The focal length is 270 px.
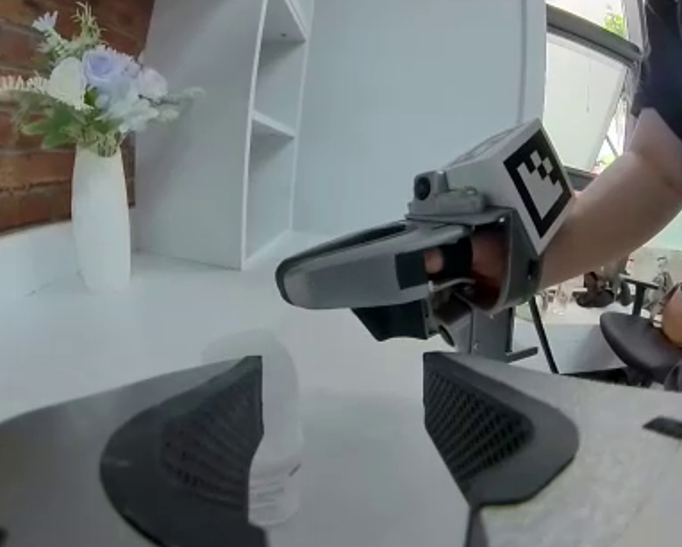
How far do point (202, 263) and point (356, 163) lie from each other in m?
0.705

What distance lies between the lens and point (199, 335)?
0.272 metres

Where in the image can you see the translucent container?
[279,413]

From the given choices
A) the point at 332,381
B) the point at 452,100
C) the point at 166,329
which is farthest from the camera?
the point at 452,100

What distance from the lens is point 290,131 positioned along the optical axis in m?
0.561

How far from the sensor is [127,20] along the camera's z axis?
29.6 centimetres

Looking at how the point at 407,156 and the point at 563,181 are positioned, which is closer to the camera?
the point at 563,181

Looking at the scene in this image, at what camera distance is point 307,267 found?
0.141m

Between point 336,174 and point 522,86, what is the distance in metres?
0.809

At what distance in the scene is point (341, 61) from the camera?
0.813 metres

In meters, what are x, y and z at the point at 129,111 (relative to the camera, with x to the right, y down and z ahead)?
(-0.228, -0.161, 0.209)

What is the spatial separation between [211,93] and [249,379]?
432mm

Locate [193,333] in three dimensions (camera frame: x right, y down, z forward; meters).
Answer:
(-0.157, 0.068, 0.272)

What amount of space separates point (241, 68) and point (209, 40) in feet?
0.275

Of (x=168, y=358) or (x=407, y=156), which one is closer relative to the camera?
(x=168, y=358)

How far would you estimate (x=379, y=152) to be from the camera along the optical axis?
0.921m

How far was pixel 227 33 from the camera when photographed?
297 millimetres

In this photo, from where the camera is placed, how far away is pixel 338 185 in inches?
38.67
